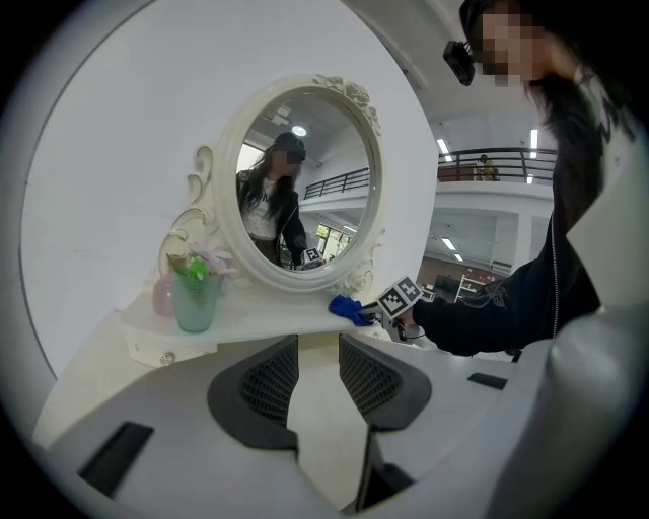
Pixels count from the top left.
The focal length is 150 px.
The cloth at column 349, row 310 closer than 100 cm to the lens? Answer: Yes
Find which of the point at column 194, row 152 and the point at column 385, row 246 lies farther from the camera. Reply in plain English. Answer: The point at column 385, row 246 is farther.
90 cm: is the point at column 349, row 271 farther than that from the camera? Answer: No
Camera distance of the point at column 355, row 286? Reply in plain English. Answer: 54.0 cm from the camera.
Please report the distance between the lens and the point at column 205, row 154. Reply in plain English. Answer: 22.6 cm or so.
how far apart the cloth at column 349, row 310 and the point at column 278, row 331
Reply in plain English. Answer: It's about 24.3 cm.
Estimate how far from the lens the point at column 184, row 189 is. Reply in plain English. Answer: Roughly 22.9 cm.
